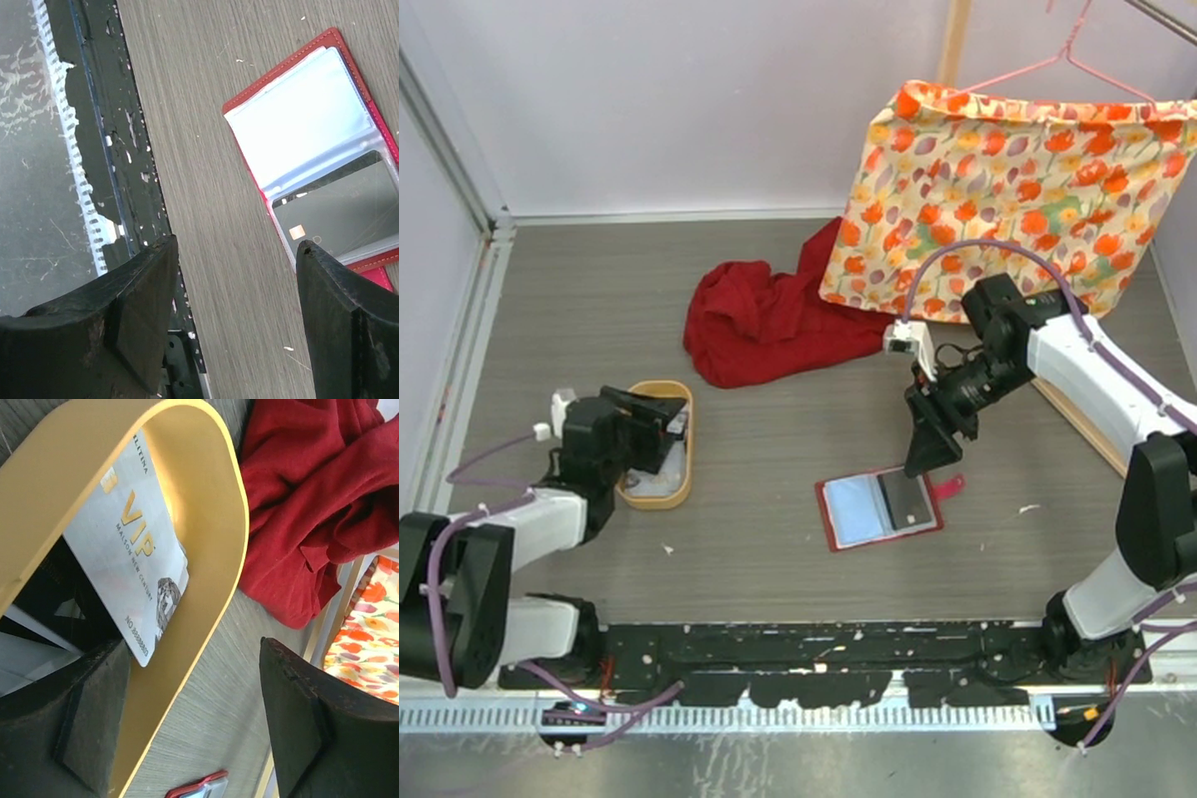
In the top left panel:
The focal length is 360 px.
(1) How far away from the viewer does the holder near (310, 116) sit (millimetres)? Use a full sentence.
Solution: The range from the camera to the holder near (310, 116) is 247 mm.
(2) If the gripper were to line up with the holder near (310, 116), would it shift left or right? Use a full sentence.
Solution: In this image, the holder near (310, 116) sits on the gripper's right.
